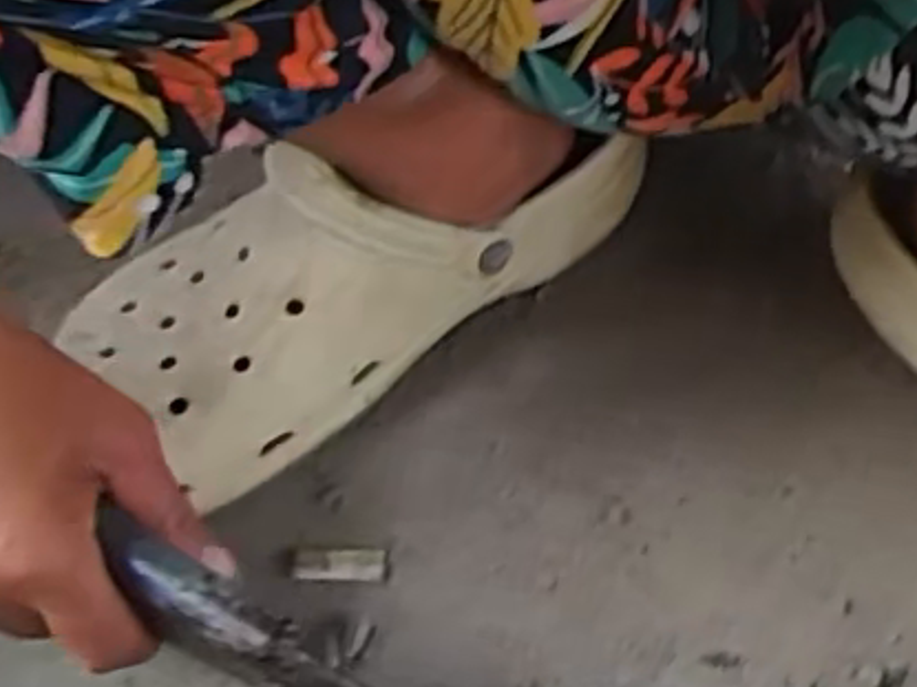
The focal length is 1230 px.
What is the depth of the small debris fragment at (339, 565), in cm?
43.2
